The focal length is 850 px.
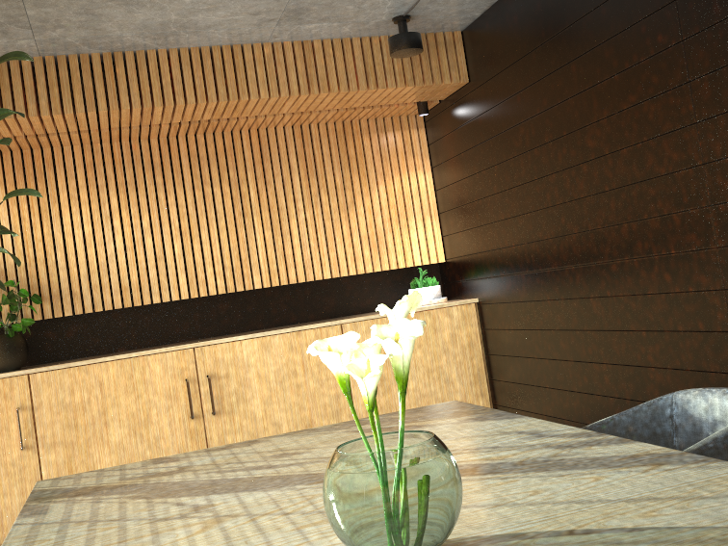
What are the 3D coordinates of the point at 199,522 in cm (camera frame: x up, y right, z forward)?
(-68, -45, 236)

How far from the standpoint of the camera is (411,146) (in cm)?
811

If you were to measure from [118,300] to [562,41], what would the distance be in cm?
417

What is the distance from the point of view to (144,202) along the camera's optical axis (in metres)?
7.36

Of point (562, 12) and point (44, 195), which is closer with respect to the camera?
point (562, 12)

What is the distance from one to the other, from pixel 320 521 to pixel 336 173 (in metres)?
5.86

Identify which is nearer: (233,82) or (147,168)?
(233,82)

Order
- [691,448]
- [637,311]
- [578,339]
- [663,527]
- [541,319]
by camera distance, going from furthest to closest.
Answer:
[541,319]
[578,339]
[637,311]
[691,448]
[663,527]

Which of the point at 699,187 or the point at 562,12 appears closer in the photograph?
the point at 699,187

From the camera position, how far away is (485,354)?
7.49m

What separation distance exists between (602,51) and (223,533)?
400cm

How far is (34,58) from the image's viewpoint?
610cm

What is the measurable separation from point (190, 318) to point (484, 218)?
274 cm

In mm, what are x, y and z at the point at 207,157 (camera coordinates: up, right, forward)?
(1049, -1420, 7727)

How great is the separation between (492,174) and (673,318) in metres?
2.36

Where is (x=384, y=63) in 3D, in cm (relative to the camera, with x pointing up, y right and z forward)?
(169, 17, 683)

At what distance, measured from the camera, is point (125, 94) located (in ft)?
20.5

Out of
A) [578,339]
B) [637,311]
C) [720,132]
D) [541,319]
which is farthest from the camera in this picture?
[541,319]

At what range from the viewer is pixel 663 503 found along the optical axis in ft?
6.24

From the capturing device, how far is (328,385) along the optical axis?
7082 millimetres

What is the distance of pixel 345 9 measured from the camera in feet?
19.9

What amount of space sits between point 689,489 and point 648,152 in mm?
3239

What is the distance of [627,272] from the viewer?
523 centimetres
